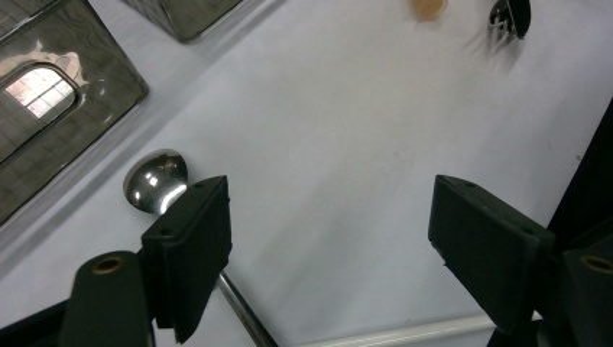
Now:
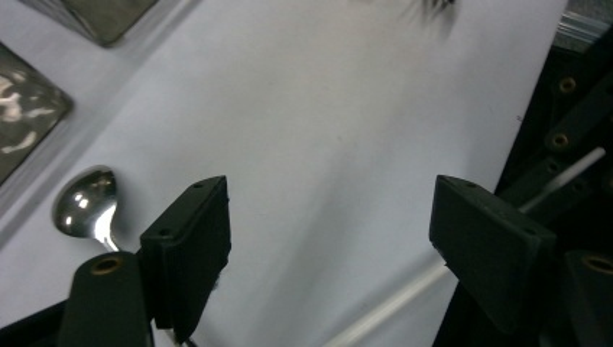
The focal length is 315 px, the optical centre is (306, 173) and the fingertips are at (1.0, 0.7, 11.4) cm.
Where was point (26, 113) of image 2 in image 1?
[108, 94]
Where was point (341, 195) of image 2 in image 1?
[392, 208]
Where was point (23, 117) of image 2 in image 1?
[105, 98]
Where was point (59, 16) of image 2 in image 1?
[148, 10]
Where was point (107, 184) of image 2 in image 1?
[174, 167]
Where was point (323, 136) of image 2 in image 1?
[380, 150]
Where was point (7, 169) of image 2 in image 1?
[83, 145]
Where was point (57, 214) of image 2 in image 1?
[128, 189]
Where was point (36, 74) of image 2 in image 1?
[127, 60]
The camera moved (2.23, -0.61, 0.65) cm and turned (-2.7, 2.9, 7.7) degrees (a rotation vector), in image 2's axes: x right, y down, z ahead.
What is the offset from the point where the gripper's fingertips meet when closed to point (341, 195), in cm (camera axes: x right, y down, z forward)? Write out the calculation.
Match in image 1: (392, 208)
Lens distortion: small
Corrected for the turn = (392, 208) rotated by (2.7, -2.9, -7.7) degrees = (378, 182)
Parallax in x = 378 − 341 = 37 px
Pixels from centre = 378 − 306 = 72 px
Depth = (focal length × move right − pixels from centre × move ahead) ÷ parallax = (315 × 2.23 − 72 × 0.65) ÷ 37 = (702.45 − 46.8) ÷ 37 = 655.65 ÷ 37 = 17.7 cm
Right of the camera = (x − centre x) × depth ÷ focal length = (341 − 306) × 17.7 ÷ 315 = 2.0 cm
Down from the camera = (y − centre y) × depth ÷ focal length = (195 − 173) × 17.7 ÷ 315 = 1.2 cm
From the fingertips = (right, down, depth) − fingertips = (2.0, 1.2, 17.7) − (1.0, 0.7, 11.4) = (1.0, 0.5, 6.3) cm
Between the fingers? no
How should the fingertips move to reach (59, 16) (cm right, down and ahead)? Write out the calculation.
Match in image 1: (148, 10)
Lens distortion: small
Corrected for the turn = (148, 10) rotated by (2.7, -2.9, -7.7) degrees = (100, 11)
Parallax in x = 100 − 59 = 41 px
Pixels from centre = 100 − 306 = -206 px
Depth = (focal length × move right − pixels from centre × move ahead) ÷ parallax = (315 × 2.23 − (-206) × 0.65) ÷ 41 = (702.45 − (-133.9)) ÷ 41 = 836.35 ÷ 41 = 20.4 cm
Right of the camera ≈ -16.1 cm
Down from the camera ≈ -10.3 cm
From the fingertips = (right, down, depth) − fingertips = (-16.1, -10.3, 20.4) − (1.0, 0.7, 11.4) = (-17.1, -11.0, 9.0) cm
Between the fingers? no
